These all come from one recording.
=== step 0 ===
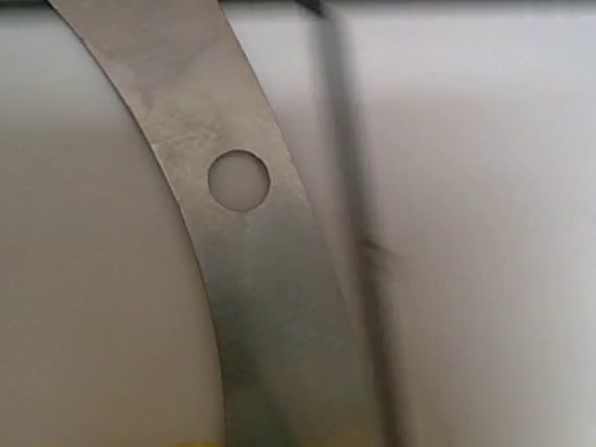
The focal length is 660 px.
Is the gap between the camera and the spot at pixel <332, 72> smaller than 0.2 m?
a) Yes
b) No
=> a
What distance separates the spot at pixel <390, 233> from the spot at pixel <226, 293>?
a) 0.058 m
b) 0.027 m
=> b
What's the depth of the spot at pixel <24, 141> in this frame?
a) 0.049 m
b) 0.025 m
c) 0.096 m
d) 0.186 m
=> c
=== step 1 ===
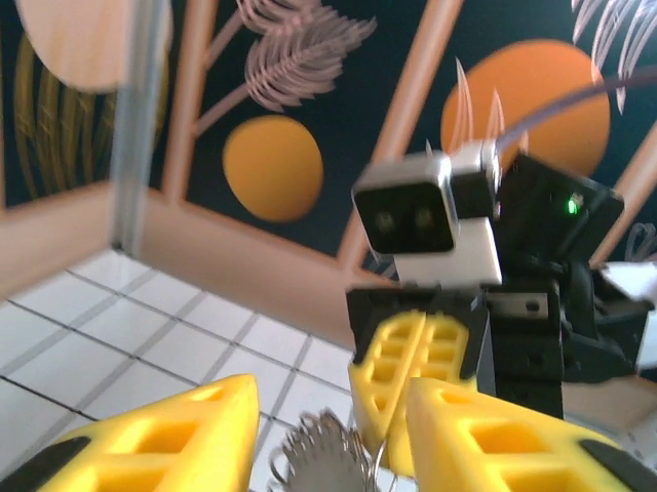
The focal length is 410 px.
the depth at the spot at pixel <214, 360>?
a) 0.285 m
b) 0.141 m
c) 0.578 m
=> c
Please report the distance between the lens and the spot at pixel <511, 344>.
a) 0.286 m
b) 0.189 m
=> b
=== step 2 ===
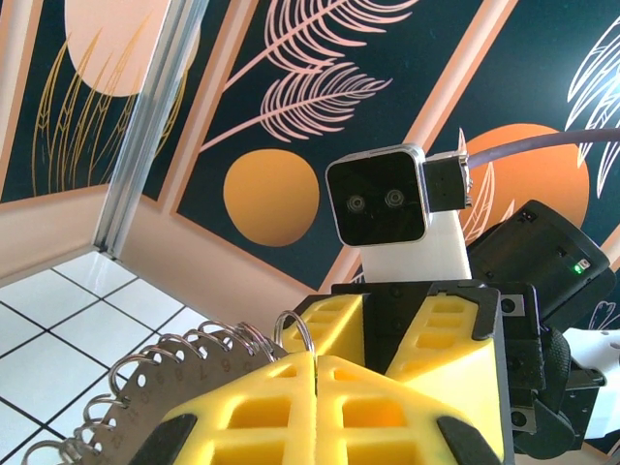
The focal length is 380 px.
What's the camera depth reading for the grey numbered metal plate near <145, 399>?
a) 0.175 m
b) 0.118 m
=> b
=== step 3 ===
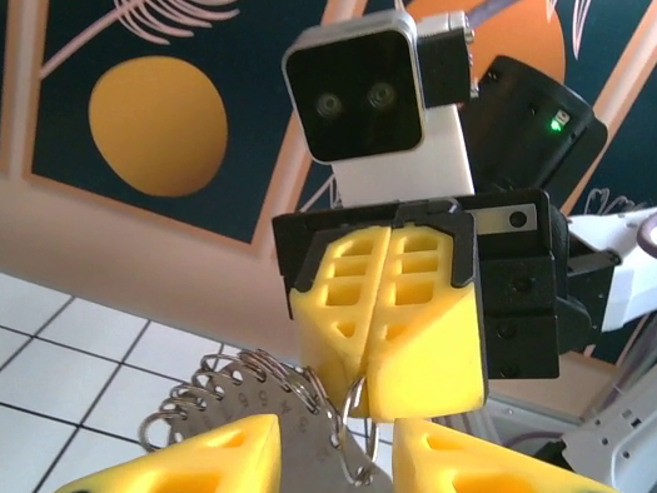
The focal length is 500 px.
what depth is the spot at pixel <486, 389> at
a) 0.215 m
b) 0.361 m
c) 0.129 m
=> c
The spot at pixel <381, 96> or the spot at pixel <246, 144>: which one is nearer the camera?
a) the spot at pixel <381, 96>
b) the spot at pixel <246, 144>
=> a
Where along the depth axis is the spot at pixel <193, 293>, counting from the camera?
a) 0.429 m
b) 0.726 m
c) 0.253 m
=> b
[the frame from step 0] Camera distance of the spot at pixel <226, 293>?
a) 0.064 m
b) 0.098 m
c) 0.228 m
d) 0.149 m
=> b
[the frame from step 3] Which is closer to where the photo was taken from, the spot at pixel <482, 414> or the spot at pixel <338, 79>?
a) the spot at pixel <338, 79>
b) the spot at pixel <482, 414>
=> a
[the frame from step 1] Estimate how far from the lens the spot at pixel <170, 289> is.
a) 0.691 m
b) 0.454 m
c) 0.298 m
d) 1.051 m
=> a
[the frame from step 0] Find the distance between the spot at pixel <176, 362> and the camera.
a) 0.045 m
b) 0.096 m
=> b
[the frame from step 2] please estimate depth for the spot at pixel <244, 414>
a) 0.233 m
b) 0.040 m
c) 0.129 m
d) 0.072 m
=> d
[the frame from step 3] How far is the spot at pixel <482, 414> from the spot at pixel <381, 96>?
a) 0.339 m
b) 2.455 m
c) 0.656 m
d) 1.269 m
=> c
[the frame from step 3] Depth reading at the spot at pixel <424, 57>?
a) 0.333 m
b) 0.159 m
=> b
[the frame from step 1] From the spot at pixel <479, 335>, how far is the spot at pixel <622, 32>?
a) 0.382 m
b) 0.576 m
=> b
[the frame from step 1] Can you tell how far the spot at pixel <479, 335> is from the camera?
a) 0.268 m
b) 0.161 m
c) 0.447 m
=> b
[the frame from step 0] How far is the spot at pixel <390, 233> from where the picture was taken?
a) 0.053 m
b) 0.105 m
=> b
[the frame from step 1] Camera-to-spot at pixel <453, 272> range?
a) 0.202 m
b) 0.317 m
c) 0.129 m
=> a
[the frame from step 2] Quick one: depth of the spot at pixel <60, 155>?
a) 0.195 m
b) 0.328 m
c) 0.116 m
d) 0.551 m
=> d
